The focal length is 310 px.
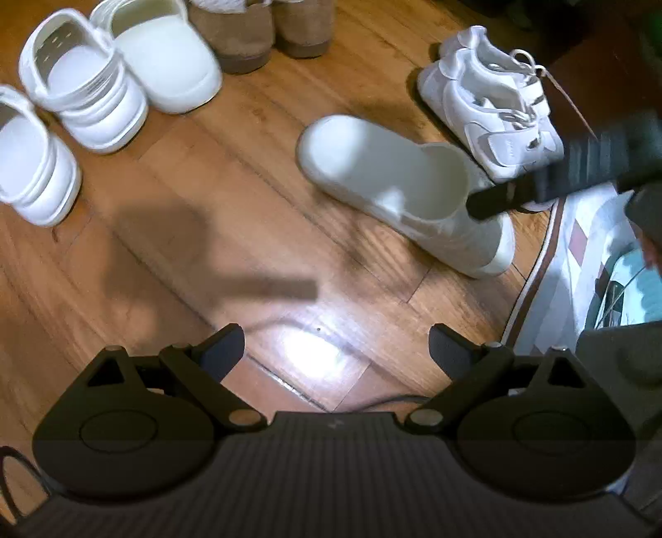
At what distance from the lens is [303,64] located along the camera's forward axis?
30.9 centimetres

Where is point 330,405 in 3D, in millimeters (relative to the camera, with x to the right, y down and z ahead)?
(-3, 139, 275)

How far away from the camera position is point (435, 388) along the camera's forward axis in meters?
0.31

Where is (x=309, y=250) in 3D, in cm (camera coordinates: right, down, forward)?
(-2.3, -1.0, 28.7)

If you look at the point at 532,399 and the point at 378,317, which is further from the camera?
the point at 378,317

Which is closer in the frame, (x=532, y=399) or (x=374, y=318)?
(x=532, y=399)

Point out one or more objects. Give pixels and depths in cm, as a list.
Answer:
- patterned rug (579,248): 39.6 cm
- loose white slipper (396,186): 27.2 cm
- matching white slipper (165,57): 23.4 cm

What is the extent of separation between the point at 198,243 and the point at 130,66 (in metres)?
0.21

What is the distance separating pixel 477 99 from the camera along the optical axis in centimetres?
31.3

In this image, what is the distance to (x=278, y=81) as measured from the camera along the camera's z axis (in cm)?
29.8

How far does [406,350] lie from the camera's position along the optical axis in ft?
0.99

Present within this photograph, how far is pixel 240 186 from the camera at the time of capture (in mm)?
277

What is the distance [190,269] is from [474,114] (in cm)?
33.6

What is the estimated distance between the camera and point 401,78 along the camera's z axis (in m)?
0.34

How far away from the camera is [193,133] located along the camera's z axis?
26.9 centimetres

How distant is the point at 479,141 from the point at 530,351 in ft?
0.92

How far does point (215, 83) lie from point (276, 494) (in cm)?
34.1

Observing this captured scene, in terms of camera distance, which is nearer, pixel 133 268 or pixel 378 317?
pixel 133 268
